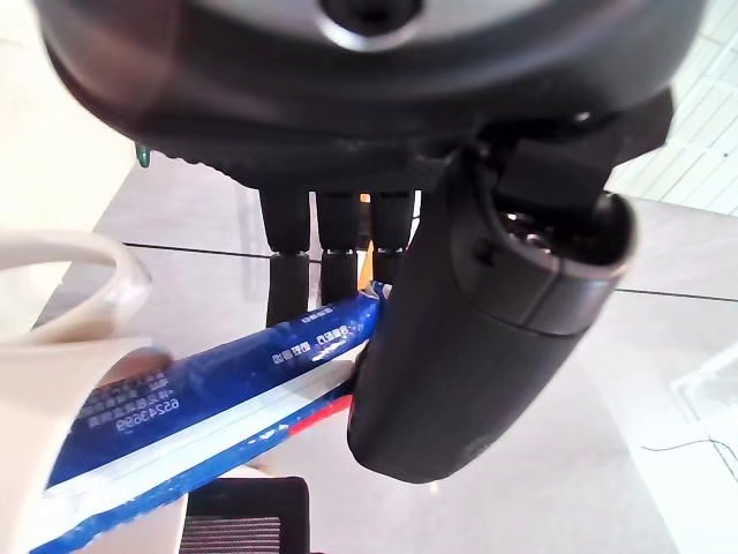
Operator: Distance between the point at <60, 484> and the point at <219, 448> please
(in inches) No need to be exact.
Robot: Around 1 in.
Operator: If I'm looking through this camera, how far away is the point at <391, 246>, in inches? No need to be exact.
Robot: I'd estimate 5 in.
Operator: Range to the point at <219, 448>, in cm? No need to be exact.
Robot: I'd say 8 cm.
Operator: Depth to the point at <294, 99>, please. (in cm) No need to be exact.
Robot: It's about 5 cm away.
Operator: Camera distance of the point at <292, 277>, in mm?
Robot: It's roughly 141 mm from the lens.
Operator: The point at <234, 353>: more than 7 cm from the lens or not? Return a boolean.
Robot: True
